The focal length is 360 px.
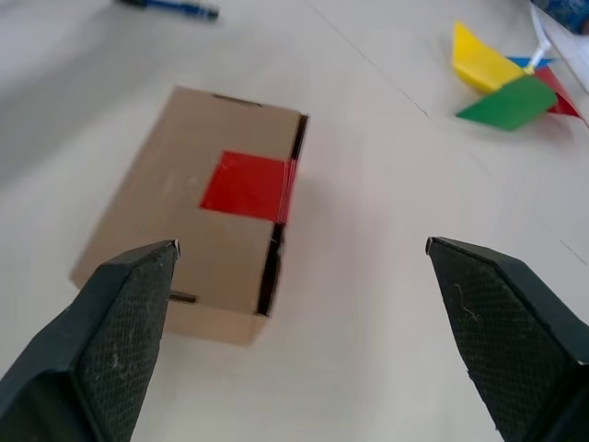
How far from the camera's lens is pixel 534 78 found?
35.5 centimetres

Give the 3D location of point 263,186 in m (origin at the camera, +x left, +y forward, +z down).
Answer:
(0.013, 0.207, -0.019)

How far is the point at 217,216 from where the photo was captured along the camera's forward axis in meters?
0.193

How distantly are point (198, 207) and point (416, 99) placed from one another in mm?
271

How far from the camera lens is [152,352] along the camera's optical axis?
0.270ft

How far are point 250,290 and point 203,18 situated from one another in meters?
0.359

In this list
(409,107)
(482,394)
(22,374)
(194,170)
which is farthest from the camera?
(409,107)

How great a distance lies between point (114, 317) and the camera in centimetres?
6.4

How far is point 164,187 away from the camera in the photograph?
201 millimetres

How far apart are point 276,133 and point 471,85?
0.880 feet

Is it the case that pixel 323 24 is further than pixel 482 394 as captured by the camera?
Yes

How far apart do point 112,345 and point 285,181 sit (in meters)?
0.156

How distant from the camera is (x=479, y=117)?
13.64 inches

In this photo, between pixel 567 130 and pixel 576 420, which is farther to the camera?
pixel 567 130

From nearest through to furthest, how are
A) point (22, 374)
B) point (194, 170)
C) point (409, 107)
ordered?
point (22, 374) → point (194, 170) → point (409, 107)

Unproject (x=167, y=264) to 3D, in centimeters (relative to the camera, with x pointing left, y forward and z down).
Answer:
(3.1, 9.4, 1.2)

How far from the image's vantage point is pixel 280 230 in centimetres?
19.0

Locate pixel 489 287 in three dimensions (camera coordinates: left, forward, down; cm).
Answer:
(-4.1, 7.3, 1.4)

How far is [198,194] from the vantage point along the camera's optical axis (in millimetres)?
201

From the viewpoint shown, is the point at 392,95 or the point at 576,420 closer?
the point at 576,420

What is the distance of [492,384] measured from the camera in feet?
0.237

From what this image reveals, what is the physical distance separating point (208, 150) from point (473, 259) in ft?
0.569

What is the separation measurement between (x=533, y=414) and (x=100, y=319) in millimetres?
76
